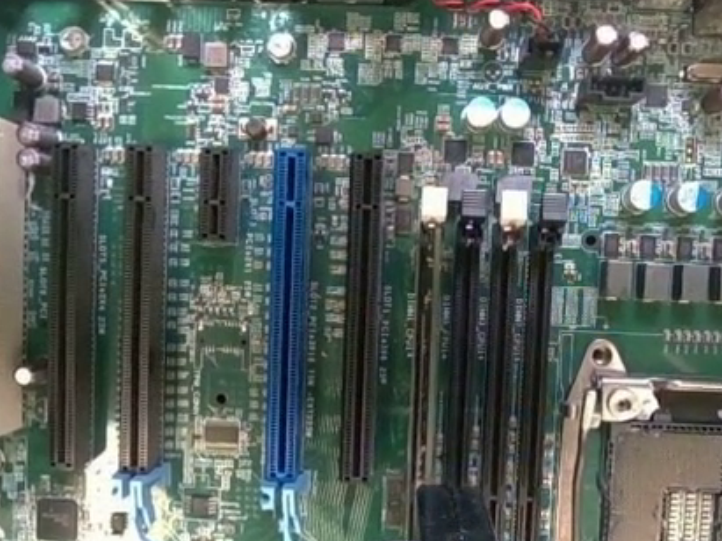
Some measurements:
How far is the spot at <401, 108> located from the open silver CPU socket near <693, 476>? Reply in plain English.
Somewhere around 5.2 inches.
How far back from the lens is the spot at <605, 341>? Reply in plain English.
I'd say 7.4 inches.
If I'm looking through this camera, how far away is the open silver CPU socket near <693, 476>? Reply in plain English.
Maybe 7.3 inches.
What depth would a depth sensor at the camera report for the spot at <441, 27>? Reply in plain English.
I'd estimate 7.6 inches.
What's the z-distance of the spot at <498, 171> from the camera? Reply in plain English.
7.5 inches or so.
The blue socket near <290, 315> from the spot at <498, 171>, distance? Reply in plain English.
Approximately 2.7 inches.
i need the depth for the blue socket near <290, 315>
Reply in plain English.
It's 7.3 inches away.
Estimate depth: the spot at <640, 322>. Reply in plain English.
7.4 inches from the camera.
